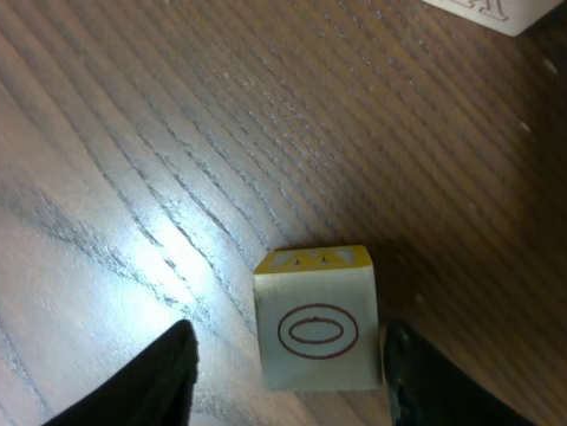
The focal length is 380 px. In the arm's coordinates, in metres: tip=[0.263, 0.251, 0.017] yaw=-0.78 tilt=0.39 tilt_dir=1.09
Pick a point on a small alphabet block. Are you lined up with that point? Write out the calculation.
Small alphabet block: at (314, 289)
Spot straight below the gripper: (282, 352)
Error right in the image ≈ 0.008 m
Error up in the image ≈ 0.016 m
Image right, in the arm's axes = (cos(yaw), sin(yaw)) = (cos(-0.78), sin(-0.78)) = (0.711, -0.703)
Image up, in the arm's axes = (-sin(yaw), cos(yaw)) = (0.703, 0.711)
Move = error right × image right + error up × image up = 0.008 × (0.711, -0.703) + 0.016 × (0.703, 0.711) = (0.017, 0.006) m
New position = tip + move = (0.263, 0.251) + (0.017, 0.006) = (0.280, 0.257) m
Length of the move = √(0.017² + 0.006²) = 0.018 m
Lined up (within 0.02 m)? 0.018 < 0.02, so yes
